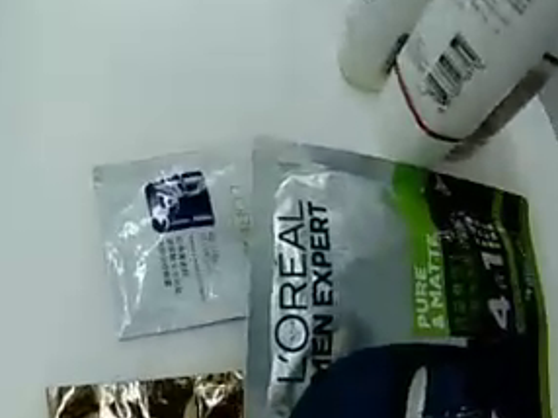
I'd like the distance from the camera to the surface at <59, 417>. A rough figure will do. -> About 10 cm.
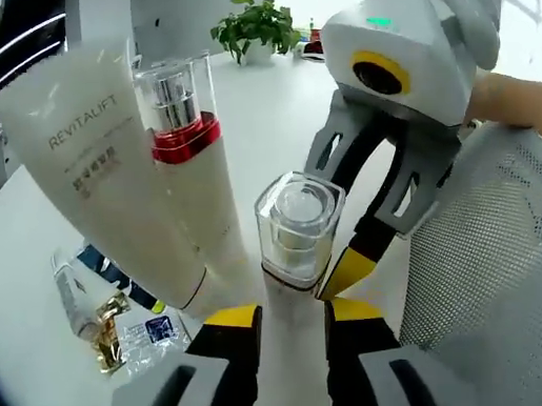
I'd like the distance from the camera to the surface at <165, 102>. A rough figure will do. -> About 9 cm.
